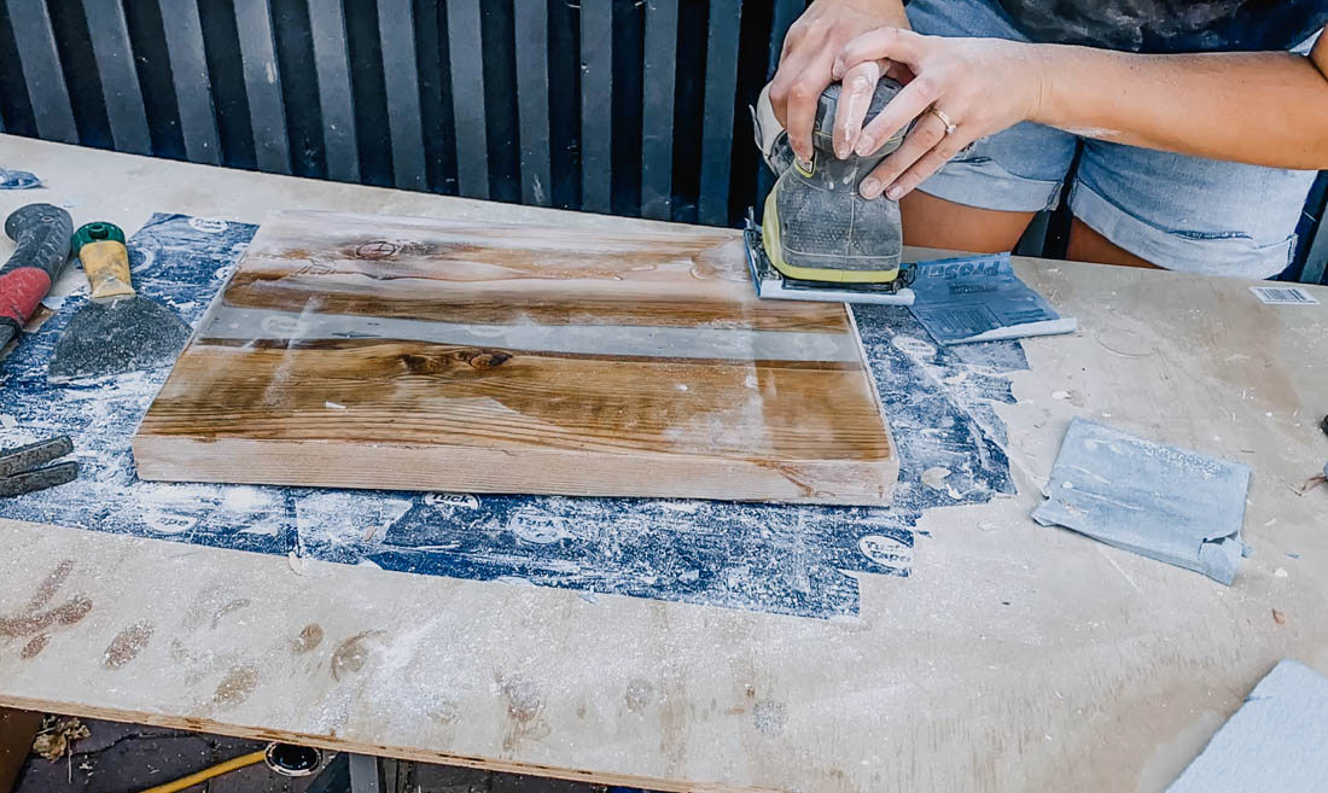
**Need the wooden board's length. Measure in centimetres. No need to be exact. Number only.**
45

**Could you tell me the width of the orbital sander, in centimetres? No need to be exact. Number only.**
11

